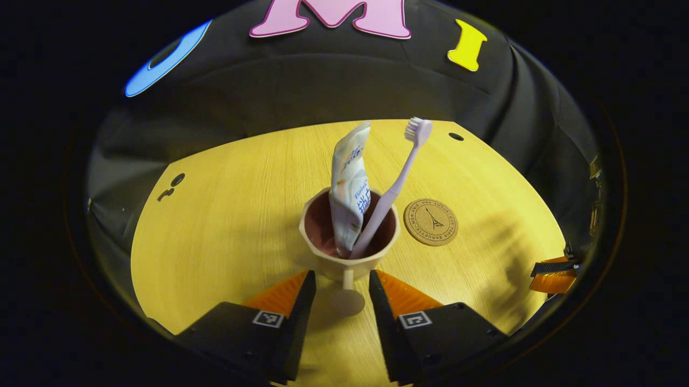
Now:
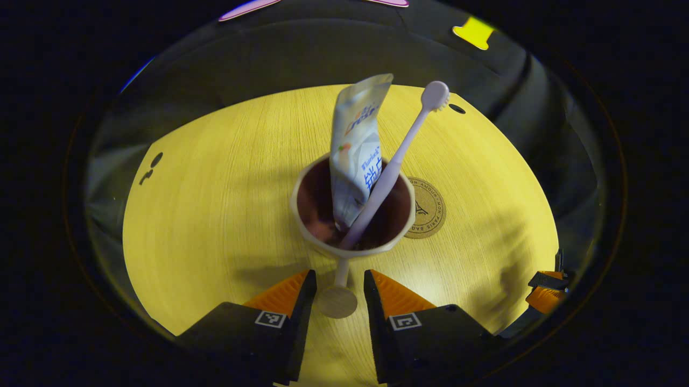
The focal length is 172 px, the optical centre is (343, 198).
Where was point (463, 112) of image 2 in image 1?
[461, 138]
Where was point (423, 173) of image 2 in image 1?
[435, 194]
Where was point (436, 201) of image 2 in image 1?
[449, 215]
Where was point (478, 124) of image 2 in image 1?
[476, 149]
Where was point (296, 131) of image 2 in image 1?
[323, 162]
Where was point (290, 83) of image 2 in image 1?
[311, 118]
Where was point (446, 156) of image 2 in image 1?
[451, 179]
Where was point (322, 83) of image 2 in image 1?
[339, 118]
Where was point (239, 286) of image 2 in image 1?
hidden
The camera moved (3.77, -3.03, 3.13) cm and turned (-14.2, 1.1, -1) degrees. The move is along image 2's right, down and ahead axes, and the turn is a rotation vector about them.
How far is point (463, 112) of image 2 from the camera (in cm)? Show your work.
In image 1: (461, 138)
Lens distortion: too large to triangulate
Depth ≈ 34.7 cm
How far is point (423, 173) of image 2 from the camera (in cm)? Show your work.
In image 1: (435, 194)
Lens distortion: too large to triangulate
Depth ≈ 23.6 cm
